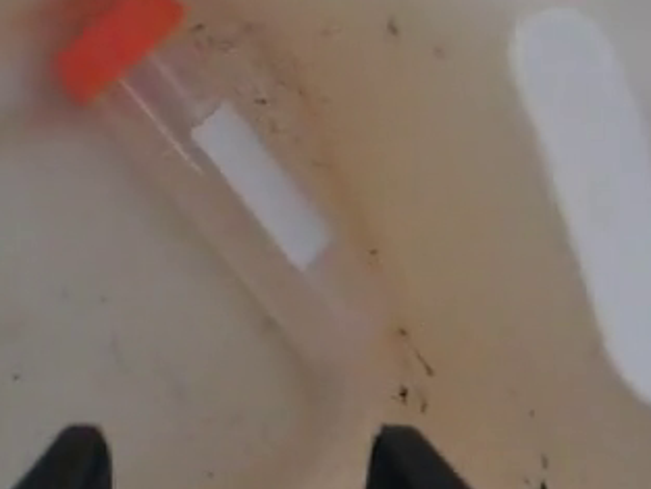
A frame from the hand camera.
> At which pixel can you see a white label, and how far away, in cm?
(x=265, y=196), 27.1 centimetres
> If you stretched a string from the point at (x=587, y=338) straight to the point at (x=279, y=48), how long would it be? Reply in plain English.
Best guess: 10.6 centimetres.
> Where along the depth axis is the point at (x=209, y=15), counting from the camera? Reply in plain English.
Depth: 26.0 centimetres.
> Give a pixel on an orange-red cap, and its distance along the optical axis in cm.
(x=121, y=34), 24.7 centimetres
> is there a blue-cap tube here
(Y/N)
N
